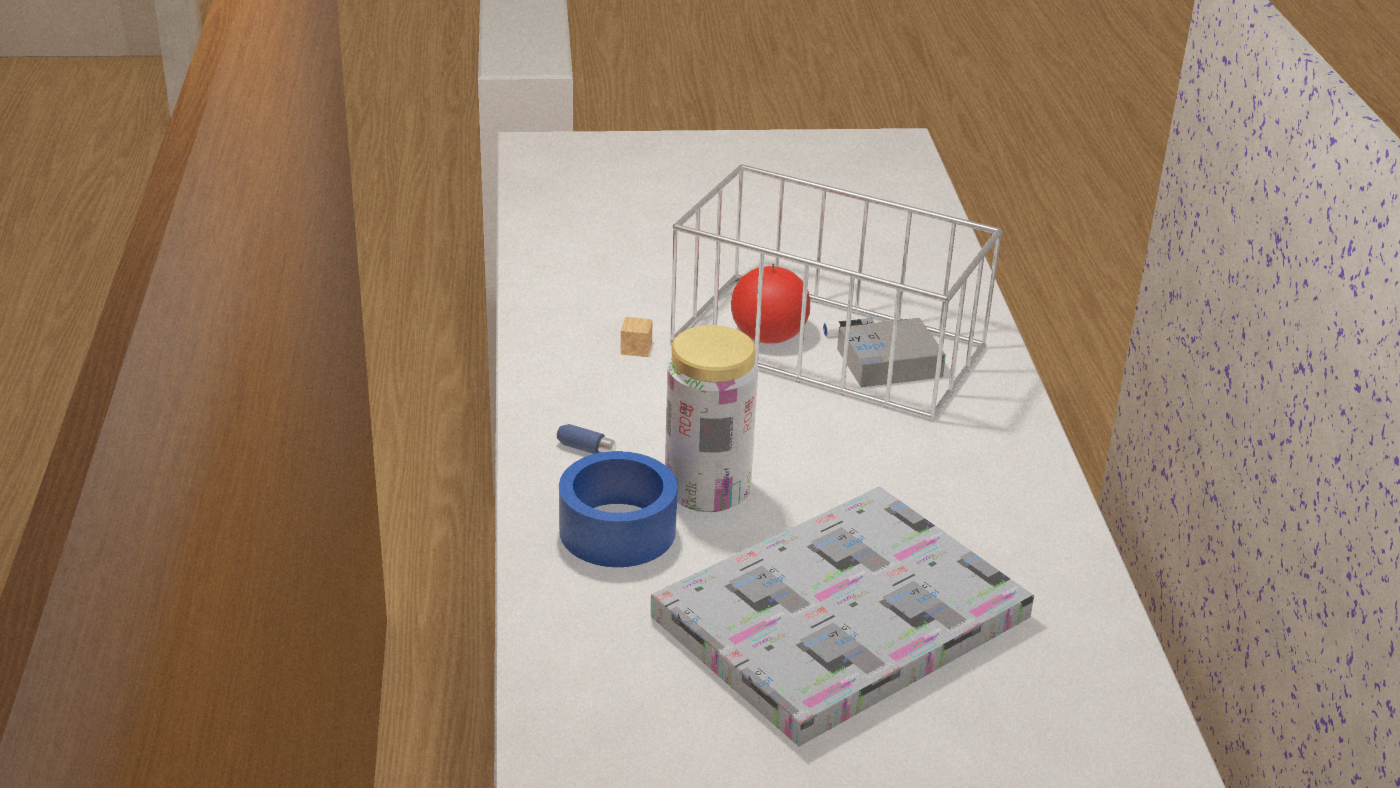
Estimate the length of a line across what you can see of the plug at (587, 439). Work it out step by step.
True span ≈ 5.6 cm
Endpoints: (557, 431), (615, 448)
Span in pixels = √((615 - 557)² + (448 - 431)²) = 60 px
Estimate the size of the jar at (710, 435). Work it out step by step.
True span ≈ 16.1 cm
Endpoints: (708, 511), (713, 325)
Span in pixels = √((713 - 708)² + (511 - 325)²) = 186 px
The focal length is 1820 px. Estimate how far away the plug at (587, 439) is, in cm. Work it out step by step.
Depth = focal length · true span / span in pixels = 1820 · 5.6 / 60 = 169.9 cm
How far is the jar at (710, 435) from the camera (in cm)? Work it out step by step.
Depth = focal length · true span / span in pixels = 1820 · 16.1 / 186 = 157.5 cm
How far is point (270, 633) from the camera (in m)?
1.453
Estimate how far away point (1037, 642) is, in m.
1.444
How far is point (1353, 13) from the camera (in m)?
4.733
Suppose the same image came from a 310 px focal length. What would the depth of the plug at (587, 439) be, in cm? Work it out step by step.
Depth = focal length · true span / span in pixels = 310 · 5.6 / 60 = 28.9 cm
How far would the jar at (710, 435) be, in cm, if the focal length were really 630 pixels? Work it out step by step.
Depth = focal length · true span / span in pixels = 630 · 16.1 / 186 = 54.5 cm
